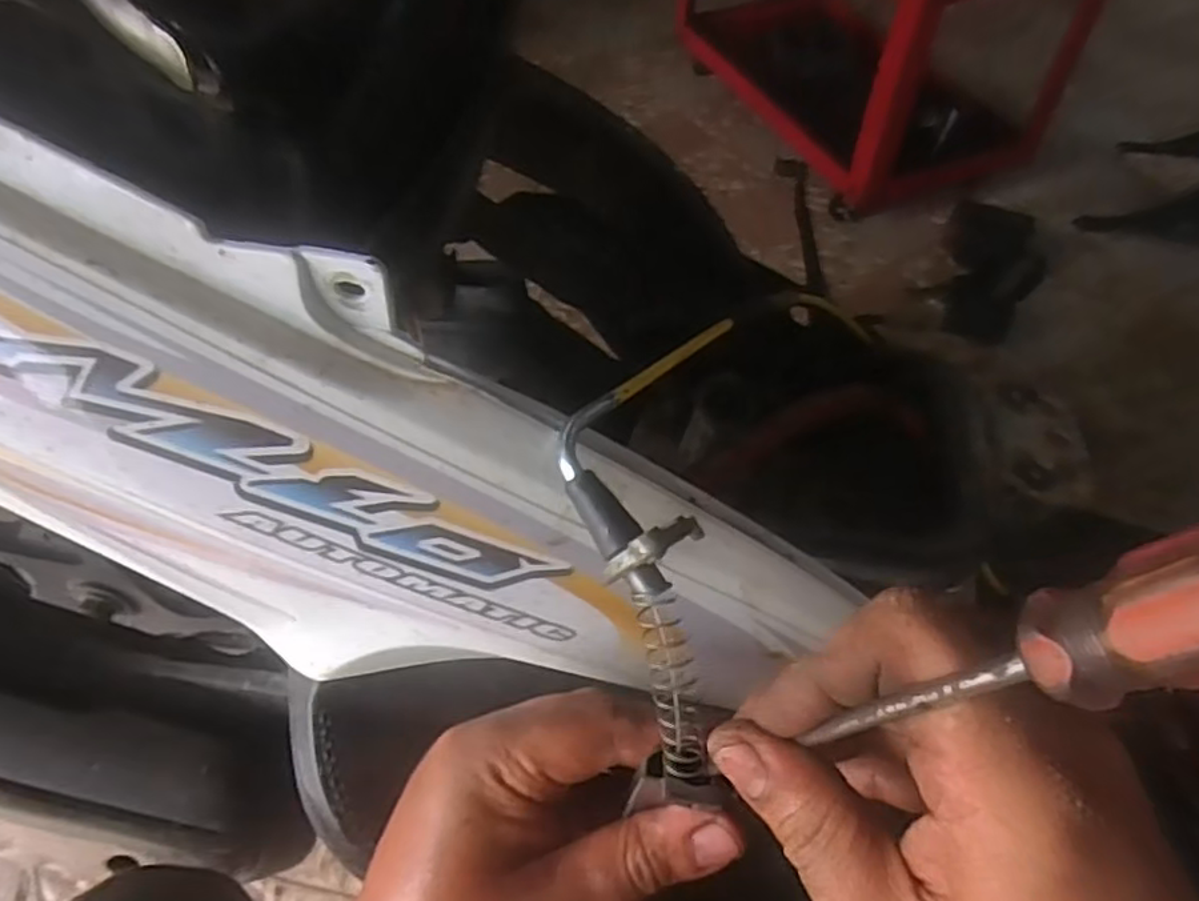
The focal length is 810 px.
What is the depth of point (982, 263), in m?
1.14
